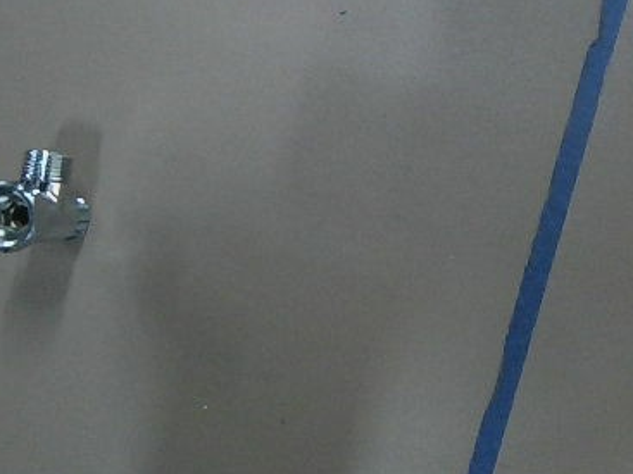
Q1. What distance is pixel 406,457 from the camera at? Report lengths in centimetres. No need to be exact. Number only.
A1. 34

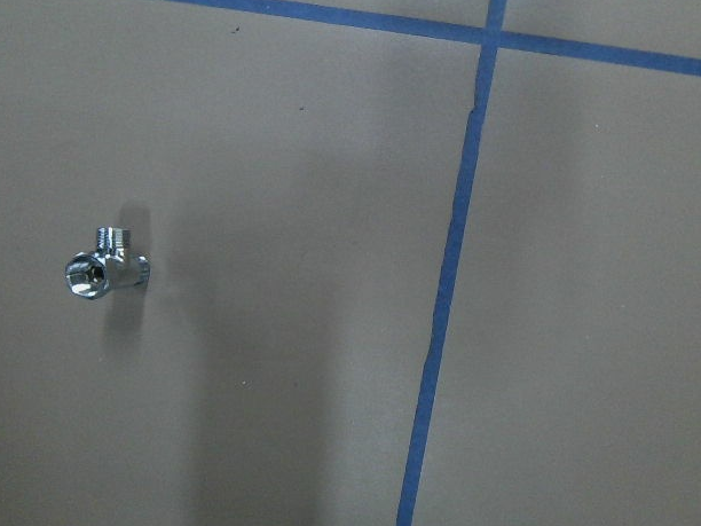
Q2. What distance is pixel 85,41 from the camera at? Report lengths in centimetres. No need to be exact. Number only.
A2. 35

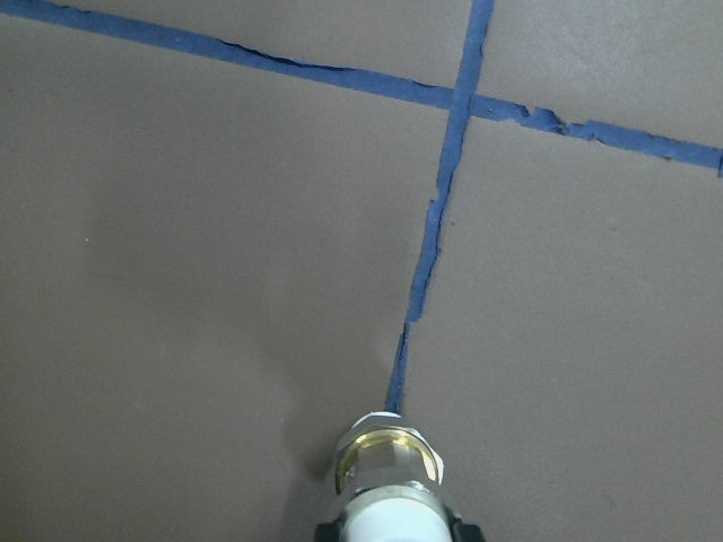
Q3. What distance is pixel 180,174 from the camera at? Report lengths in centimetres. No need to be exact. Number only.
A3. 24

